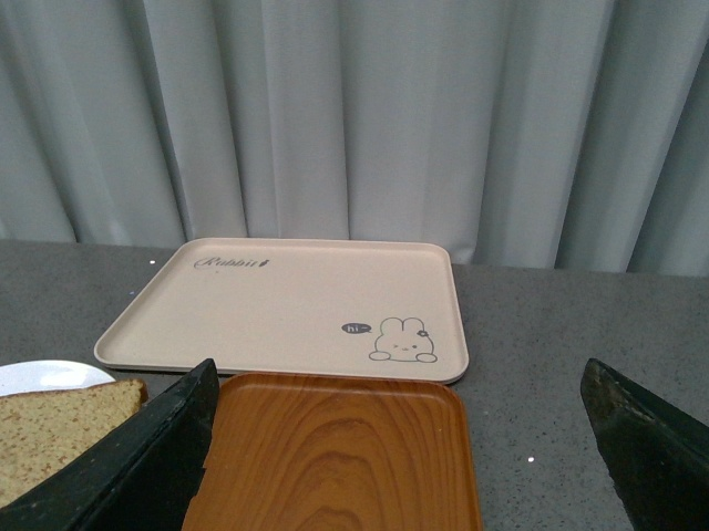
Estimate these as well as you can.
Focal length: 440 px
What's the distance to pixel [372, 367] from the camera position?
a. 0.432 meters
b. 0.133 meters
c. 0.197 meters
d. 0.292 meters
a.

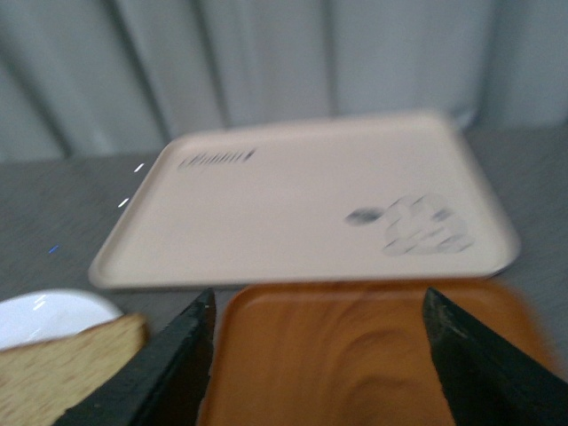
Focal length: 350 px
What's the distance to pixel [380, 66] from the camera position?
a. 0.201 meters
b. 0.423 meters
b.

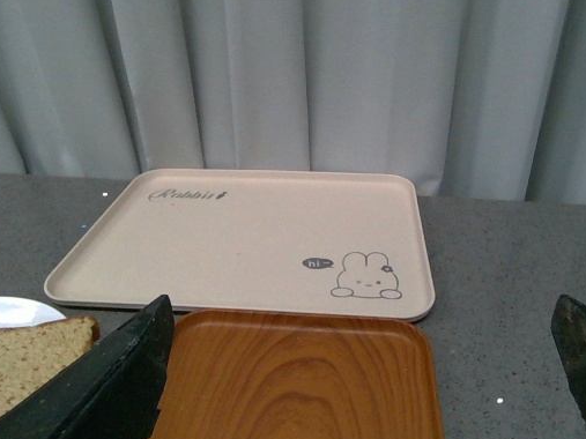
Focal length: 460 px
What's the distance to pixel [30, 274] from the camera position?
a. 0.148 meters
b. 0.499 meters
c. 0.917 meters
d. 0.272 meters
b.

